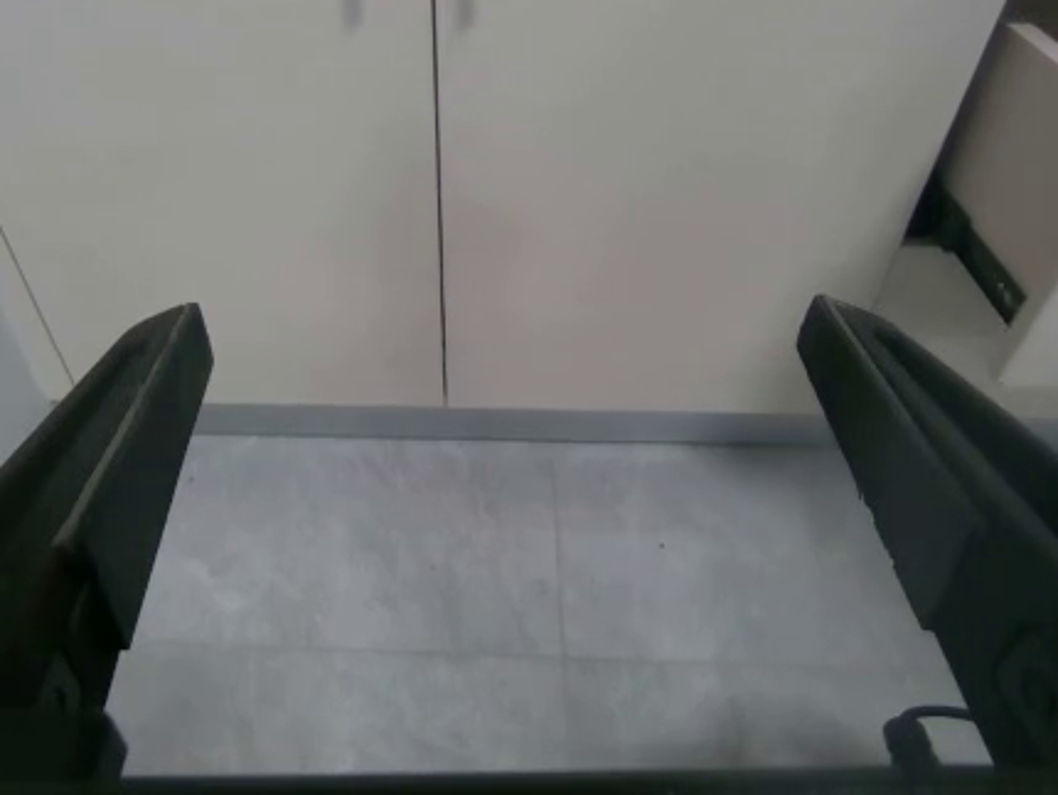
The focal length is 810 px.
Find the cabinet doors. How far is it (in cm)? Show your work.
Pixel: (453, 131)
Edges: (441, 161), (931, 161)
Size in the image = 931 - 441 = 490 px
Actual size ≈ 41.2 cm
Distance = focal length · actual size / size in the image = 810 · 41.2 / 490 = 68.1 cm
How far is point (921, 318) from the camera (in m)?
0.751
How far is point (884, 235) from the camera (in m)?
0.722
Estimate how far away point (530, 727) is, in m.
0.762
